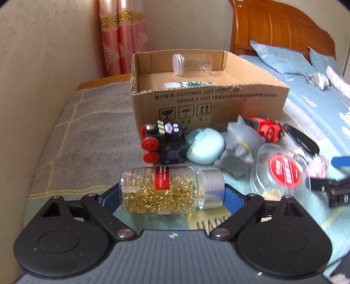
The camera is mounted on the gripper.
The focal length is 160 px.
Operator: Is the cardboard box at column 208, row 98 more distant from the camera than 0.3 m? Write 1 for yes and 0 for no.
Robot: 0
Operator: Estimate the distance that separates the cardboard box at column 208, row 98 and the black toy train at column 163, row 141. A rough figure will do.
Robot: 0.08 m
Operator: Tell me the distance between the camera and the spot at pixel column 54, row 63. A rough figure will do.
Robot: 0.25 m
